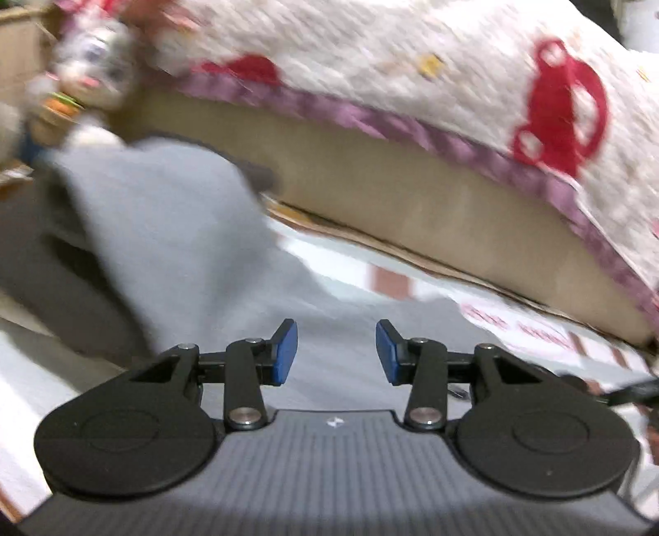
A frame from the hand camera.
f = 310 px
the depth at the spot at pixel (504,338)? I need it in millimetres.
398

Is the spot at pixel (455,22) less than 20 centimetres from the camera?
No.

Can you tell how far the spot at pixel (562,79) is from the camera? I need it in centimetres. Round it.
32

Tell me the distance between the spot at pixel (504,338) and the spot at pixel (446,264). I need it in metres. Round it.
0.18

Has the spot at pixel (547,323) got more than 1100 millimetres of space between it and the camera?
No.

